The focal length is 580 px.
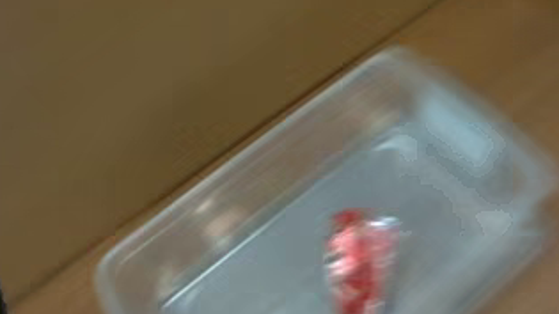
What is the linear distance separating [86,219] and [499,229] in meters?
0.391

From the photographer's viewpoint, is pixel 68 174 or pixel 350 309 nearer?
pixel 350 309

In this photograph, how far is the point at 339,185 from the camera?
56.7 centimetres

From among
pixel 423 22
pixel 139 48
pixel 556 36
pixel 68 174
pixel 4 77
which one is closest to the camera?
pixel 4 77

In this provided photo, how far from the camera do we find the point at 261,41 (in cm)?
56.3

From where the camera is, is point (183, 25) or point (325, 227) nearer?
point (183, 25)

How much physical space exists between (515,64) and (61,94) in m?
0.439

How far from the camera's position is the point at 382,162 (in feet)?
1.857

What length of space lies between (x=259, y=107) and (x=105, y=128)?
0.175 meters

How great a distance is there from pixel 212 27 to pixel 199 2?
0.104 feet

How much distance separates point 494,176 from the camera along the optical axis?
478 mm

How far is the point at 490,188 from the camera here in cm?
49.4

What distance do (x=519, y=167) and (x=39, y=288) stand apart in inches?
18.97

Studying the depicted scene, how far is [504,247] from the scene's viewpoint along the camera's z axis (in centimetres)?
48.9

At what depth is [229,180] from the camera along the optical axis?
0.500 meters

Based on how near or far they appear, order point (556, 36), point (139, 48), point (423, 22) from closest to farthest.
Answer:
point (139, 48), point (556, 36), point (423, 22)

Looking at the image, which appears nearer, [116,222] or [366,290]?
[366,290]

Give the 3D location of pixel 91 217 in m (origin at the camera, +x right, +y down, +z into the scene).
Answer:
(-0.189, 0.060, 0.589)

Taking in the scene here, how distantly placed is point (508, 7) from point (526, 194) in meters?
0.294

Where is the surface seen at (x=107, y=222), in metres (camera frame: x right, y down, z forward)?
(-0.178, 0.067, 0.607)

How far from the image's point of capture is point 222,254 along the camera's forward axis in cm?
55.7

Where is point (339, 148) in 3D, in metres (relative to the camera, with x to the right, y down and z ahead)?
(0.059, -0.010, 0.567)

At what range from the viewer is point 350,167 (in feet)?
1.879
